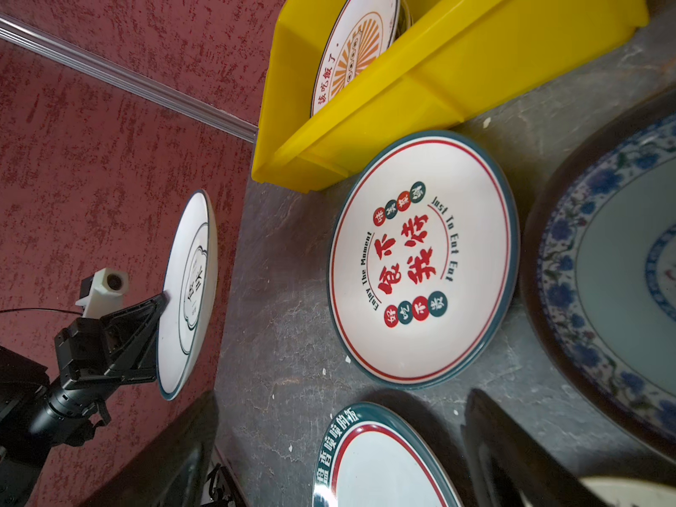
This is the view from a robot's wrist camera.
What's the depth to the yellow plastic bin located at (441, 100) in cm? Answer in a sentence.
Relative to the camera, the yellow plastic bin located at (441, 100) sits at a depth of 20.4 cm.
What's the depth to the white orange-sunburst plate located at (353, 57) in cm? Answer in a sentence.
Relative to the camera, the white orange-sunburst plate located at (353, 57) sits at a depth of 33.7 cm.
What's the depth to the spot at (435, 351) in cm? Answer in a sentence.
Relative to the camera, the spot at (435, 351) sits at a depth of 20.7 cm.
What's the depth to the spot at (564, 297) in cm? Answer in a sentence.
Relative to the camera, the spot at (564, 297) sits at a depth of 15.6 cm.
